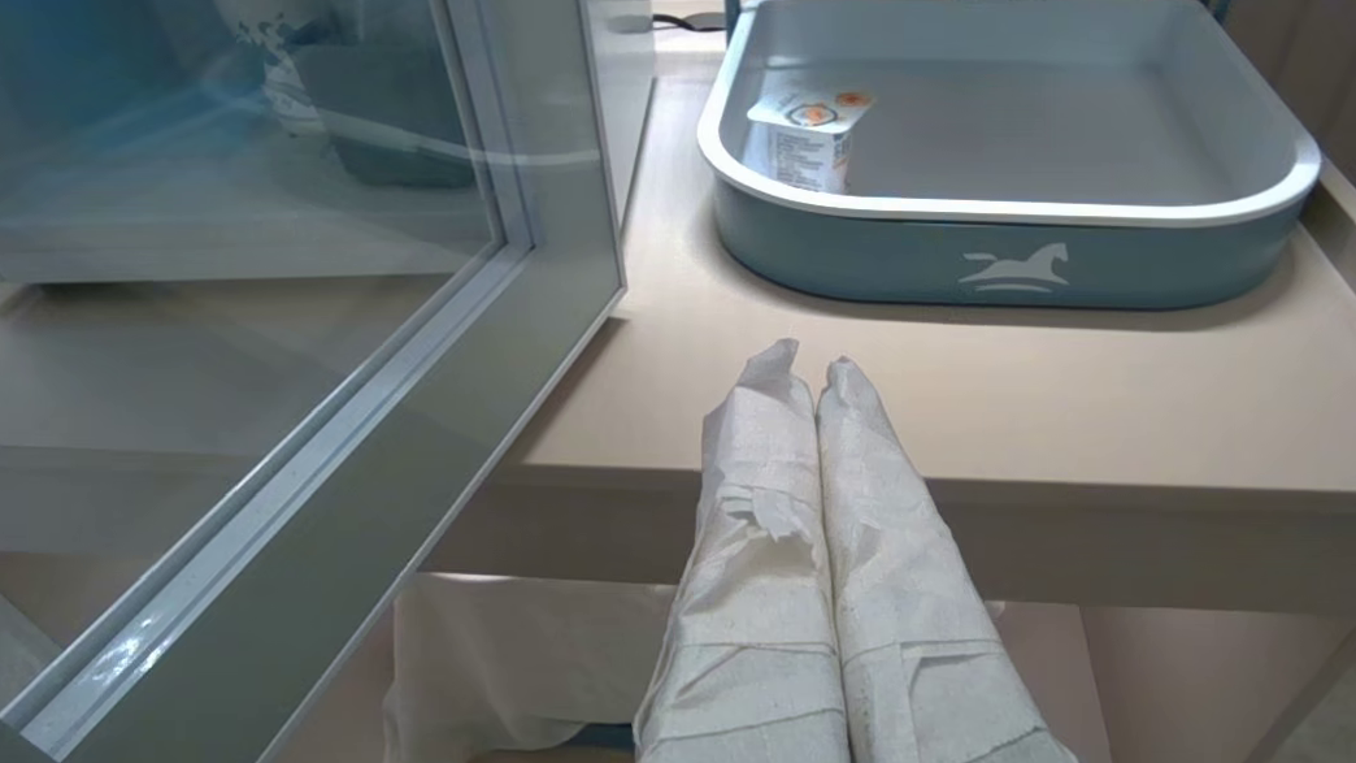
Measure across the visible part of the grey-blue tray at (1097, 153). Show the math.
Physical span ≈ 34.6 cm
Edges: (702, 153), (1318, 153)
Apparent span = 1318 - 702 = 616 px
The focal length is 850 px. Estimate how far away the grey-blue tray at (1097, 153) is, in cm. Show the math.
Distance from the camera = focal length * physical span / apparent span = 850 * 34.6 / 616 = 47.7 cm
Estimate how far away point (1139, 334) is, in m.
0.450
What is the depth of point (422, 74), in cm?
41.5
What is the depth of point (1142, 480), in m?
0.378
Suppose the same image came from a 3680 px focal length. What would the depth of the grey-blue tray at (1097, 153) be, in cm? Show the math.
Distance from the camera = focal length * physical span / apparent span = 3680 * 34.6 / 616 = 206.7 cm
